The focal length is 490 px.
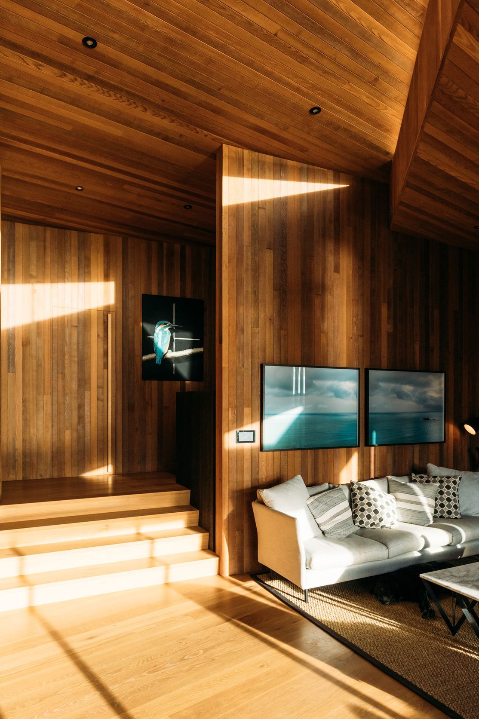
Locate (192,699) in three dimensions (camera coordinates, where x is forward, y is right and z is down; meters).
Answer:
(2.48, -0.24, 1.73)

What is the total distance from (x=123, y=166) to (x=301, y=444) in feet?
9.79

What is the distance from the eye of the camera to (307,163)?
463 cm

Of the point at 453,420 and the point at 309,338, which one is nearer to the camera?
the point at 309,338

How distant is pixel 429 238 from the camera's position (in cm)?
561

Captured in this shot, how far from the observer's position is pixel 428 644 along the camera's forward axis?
119 inches

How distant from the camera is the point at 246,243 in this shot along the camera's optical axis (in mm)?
4310

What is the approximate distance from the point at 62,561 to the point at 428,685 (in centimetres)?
274

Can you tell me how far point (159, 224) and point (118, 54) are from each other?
2878 mm

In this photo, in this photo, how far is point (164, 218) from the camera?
569cm

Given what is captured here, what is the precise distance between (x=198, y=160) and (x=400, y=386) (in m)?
3.06

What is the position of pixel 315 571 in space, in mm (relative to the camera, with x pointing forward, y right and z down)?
(3606, 559, 1562)

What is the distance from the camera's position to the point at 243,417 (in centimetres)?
422

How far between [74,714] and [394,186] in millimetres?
4701

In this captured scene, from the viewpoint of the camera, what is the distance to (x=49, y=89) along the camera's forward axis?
11.0 ft

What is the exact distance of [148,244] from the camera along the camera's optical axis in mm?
6473

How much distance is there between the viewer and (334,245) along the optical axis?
4839mm

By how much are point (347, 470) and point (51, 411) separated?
3.47 metres

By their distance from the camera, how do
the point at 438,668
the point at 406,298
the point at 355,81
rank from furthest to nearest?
the point at 406,298 > the point at 355,81 > the point at 438,668

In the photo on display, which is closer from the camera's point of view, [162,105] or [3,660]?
[3,660]

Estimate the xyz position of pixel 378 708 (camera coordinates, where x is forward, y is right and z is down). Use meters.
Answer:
(2.39, 0.68, 1.71)

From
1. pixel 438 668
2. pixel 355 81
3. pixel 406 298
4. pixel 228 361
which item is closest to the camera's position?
pixel 438 668

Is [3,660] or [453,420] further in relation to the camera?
[453,420]
